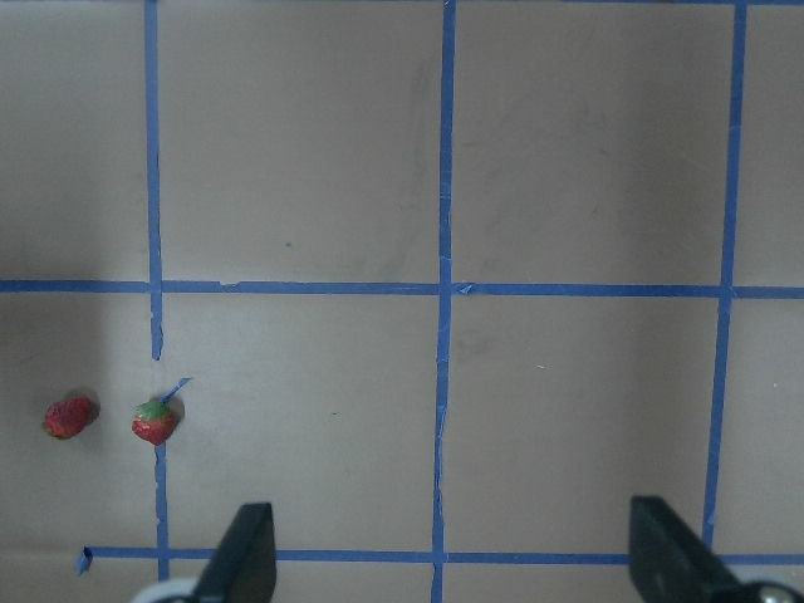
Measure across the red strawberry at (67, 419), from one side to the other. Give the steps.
Actual size ≈ 3.1 cm
Edge pixels: (64, 400), (71, 437)
Size in the image = √((71 - 64)² + (437 - 400)²) = 38 px
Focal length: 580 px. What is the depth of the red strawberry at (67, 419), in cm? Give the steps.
Depth = focal length · actual size / size in the image = 580 · 3.1 / 38 = 47.3 cm
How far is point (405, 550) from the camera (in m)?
0.513
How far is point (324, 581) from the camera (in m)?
0.516
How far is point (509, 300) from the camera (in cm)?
49.4
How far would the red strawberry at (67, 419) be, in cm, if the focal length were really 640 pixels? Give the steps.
Depth = focal length · actual size / size in the image = 640 · 3.1 / 38 = 52.2 cm
